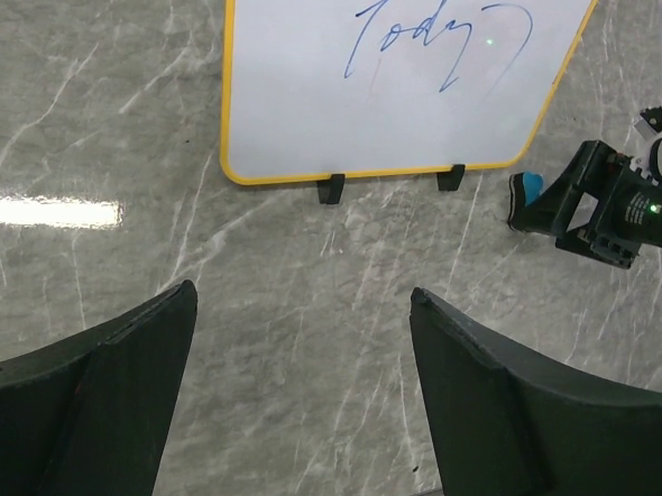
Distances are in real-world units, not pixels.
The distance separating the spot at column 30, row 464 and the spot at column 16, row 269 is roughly 310 millimetres.
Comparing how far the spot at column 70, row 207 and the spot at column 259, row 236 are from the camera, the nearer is the spot at column 70, row 207.
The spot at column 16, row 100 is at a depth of 318 millimetres.
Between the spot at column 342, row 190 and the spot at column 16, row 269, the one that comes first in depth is the spot at column 16, row 269.
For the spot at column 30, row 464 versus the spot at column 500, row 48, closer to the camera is the spot at column 30, row 464.
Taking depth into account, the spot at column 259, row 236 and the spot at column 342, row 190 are 99 millimetres apart.
